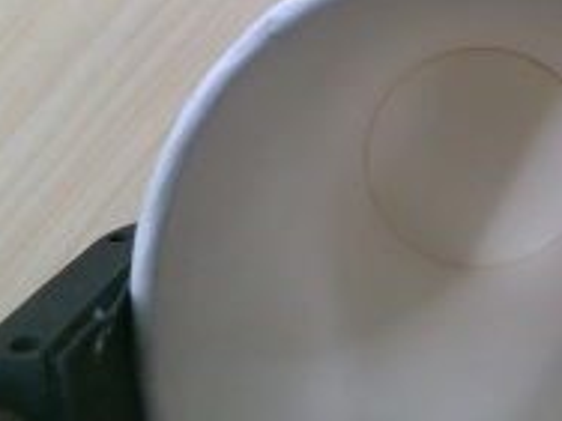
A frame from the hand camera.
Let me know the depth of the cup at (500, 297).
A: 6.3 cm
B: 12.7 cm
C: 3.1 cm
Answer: B
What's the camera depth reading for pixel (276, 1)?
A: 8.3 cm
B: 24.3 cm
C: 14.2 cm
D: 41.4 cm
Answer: B
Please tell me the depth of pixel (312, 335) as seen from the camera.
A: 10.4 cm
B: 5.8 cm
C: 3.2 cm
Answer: A
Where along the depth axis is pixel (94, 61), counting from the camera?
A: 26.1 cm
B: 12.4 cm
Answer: A
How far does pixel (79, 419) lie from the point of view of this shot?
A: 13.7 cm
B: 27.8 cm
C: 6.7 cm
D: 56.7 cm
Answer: C
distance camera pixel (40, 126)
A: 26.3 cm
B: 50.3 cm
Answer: A
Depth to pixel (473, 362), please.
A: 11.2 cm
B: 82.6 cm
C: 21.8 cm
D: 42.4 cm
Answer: A
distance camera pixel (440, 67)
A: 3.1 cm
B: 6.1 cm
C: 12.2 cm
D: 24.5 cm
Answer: C
